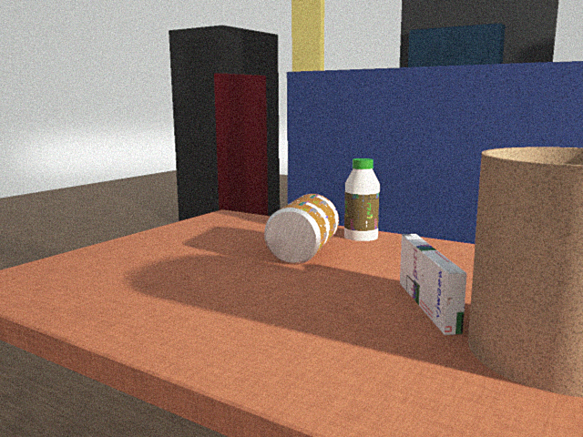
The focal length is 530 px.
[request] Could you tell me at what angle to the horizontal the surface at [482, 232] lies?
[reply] 90°
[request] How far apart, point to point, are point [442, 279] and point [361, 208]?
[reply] 31.0 cm
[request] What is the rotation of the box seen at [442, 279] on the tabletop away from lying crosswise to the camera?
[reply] 84°
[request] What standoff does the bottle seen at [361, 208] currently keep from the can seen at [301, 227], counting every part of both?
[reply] 3.7 cm
